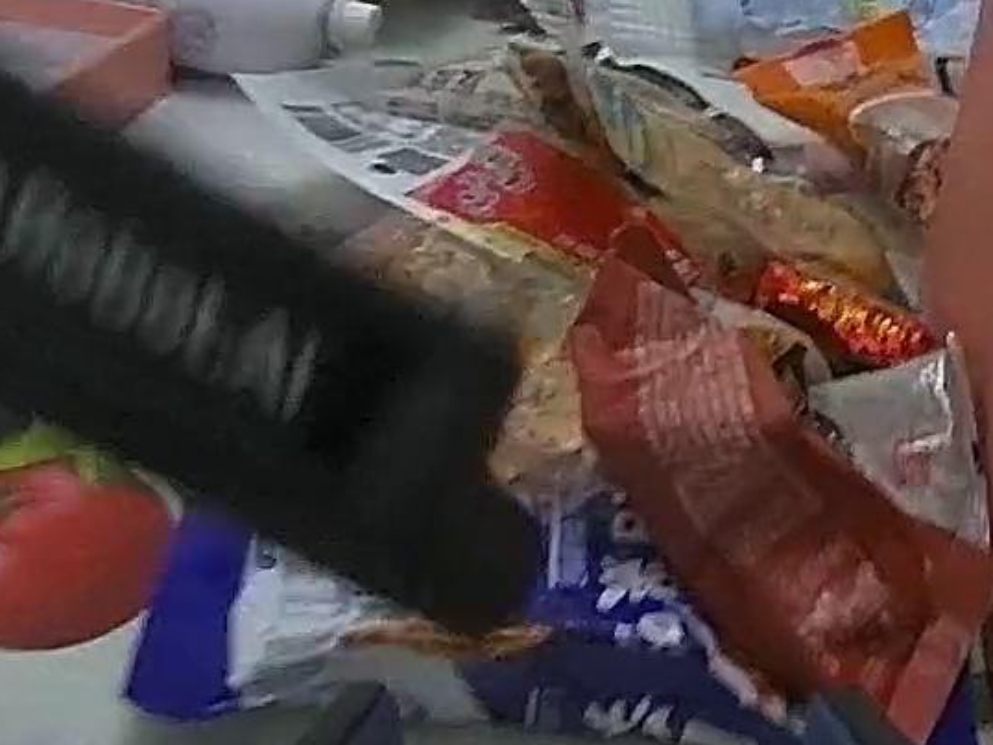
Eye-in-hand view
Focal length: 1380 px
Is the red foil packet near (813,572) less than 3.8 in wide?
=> Yes.
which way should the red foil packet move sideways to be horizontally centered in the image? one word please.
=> Left.
